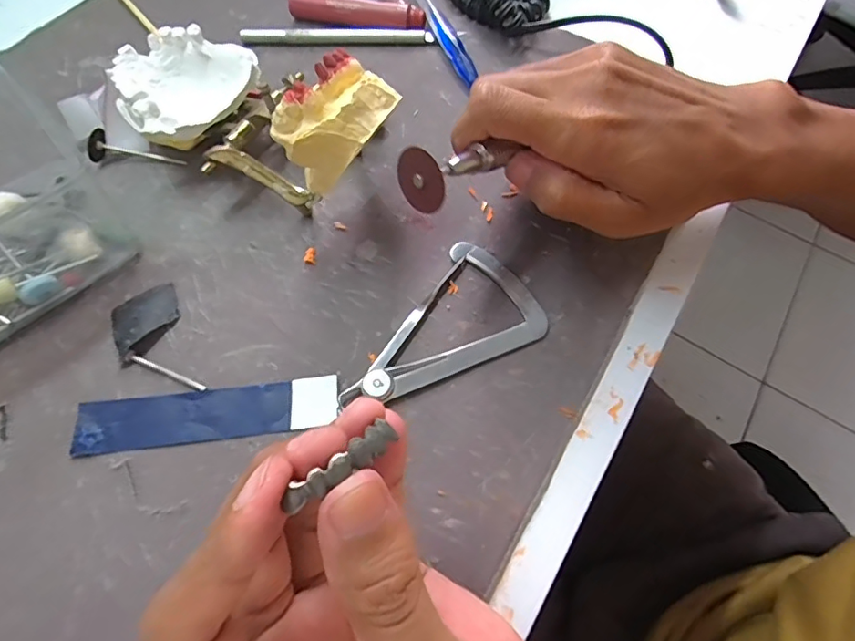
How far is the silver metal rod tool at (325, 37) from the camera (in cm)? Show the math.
Edges: (238, 36), (433, 37)
True span parallel to the image plane ≈ 12.4 cm
Span in pixels = √((433 − 238)² + (37 − 36)²) = 195 px
Focal length ≈ 530 px
Depth = focal length × true span ÷ span in pixels = 530 × 12.4 ÷ 195 = 33.7 cm
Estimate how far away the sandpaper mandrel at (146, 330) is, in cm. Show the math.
Edges: (162, 284), (197, 392)
True span parallel to the image plane ≈ 4.9 cm
Span in pixels = √((197 − 162)² + (392 − 284)²) = 114 px
Depth = focal length × true span ÷ span in pixels = 530 × 4.9 ÷ 114 = 22.8 cm
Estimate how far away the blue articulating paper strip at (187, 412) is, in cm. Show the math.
Edges: (73, 432), (338, 400)
True span parallel to the image plane ≈ 11.0 cm
Span in pixels = √((338 − 73)² + (432 − 400)²) = 267 px
Depth = focal length × true span ÷ span in pixels = 530 × 11.0 ÷ 267 = 21.8 cm
